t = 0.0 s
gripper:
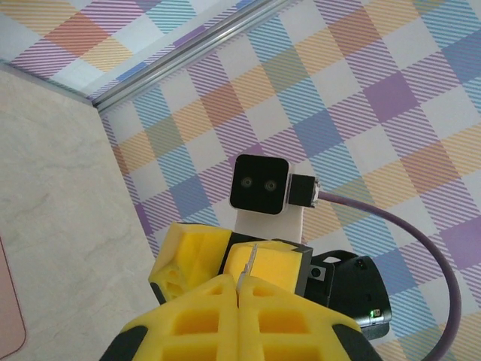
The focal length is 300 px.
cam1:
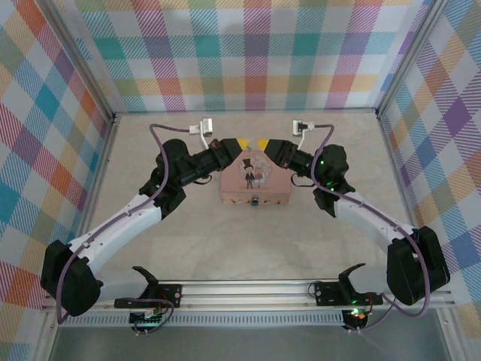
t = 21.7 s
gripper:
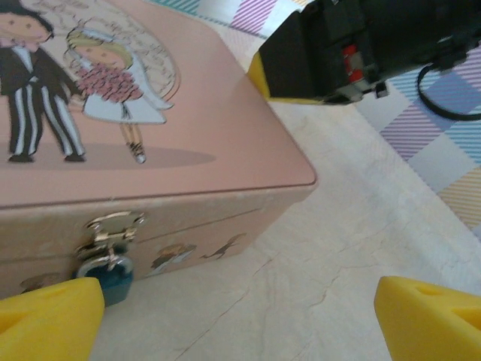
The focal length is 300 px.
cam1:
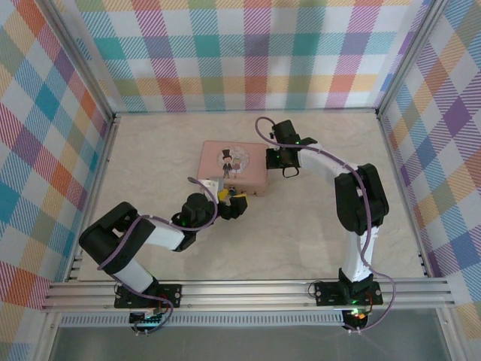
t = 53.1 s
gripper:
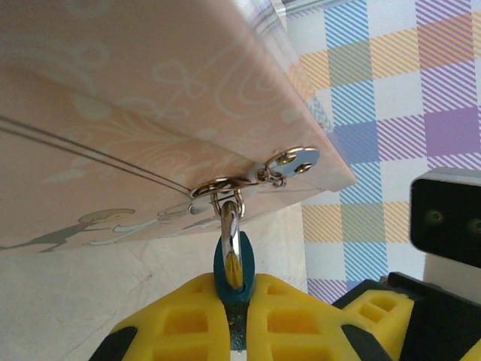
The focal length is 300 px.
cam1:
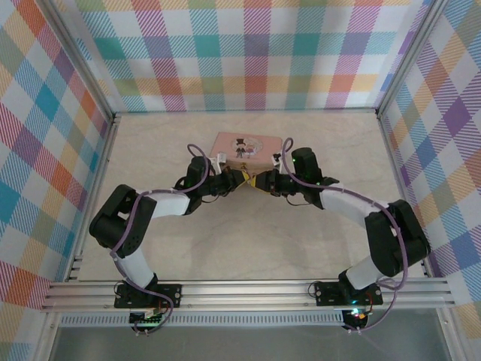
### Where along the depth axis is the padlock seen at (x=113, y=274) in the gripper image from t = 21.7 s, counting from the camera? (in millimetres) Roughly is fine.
About 123 mm.

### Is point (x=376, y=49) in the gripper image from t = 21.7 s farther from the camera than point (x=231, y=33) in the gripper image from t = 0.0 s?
No.

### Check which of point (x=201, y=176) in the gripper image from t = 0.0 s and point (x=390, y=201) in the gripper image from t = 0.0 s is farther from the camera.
Point (x=201, y=176) in the gripper image from t = 0.0 s.

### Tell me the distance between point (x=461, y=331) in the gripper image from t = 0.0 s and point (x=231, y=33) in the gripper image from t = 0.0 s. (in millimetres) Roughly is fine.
About 854 mm.

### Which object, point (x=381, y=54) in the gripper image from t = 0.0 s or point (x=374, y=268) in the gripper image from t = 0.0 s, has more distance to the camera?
Point (x=381, y=54) in the gripper image from t = 0.0 s.

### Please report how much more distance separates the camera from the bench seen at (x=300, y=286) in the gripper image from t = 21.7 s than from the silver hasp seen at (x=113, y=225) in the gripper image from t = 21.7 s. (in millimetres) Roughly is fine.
About 125 mm.

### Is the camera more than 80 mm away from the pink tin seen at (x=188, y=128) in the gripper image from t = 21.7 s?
Yes.

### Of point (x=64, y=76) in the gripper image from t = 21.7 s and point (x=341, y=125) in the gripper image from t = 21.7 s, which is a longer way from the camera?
Point (x=341, y=125) in the gripper image from t = 21.7 s.

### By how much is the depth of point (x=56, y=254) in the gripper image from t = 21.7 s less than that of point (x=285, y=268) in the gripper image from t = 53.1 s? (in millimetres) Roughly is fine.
395 mm.

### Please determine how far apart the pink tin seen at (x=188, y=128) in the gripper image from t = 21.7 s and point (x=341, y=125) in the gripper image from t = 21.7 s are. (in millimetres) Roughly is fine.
About 445 mm.

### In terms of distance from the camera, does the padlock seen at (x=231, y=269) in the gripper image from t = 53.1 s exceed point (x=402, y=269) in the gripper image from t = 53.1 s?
No.

